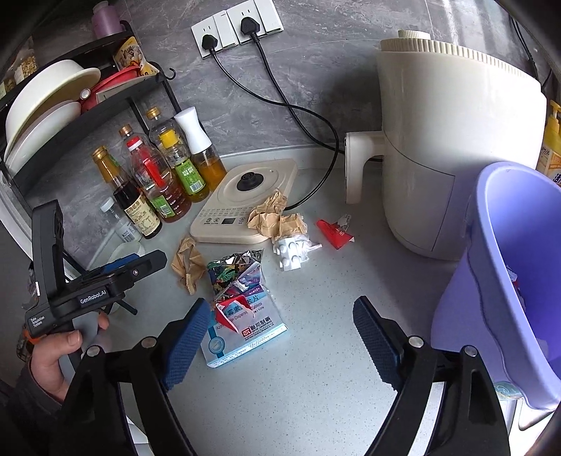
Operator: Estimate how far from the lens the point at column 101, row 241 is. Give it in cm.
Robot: about 40.7 cm
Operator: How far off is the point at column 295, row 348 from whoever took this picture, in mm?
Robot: about 220 mm
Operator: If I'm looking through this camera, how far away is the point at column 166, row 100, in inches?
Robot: about 15.4 in
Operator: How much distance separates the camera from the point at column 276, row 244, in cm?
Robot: about 29.7 cm
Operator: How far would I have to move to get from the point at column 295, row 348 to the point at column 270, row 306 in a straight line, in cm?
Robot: about 5.8 cm
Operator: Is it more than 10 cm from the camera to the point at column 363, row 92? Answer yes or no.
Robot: yes
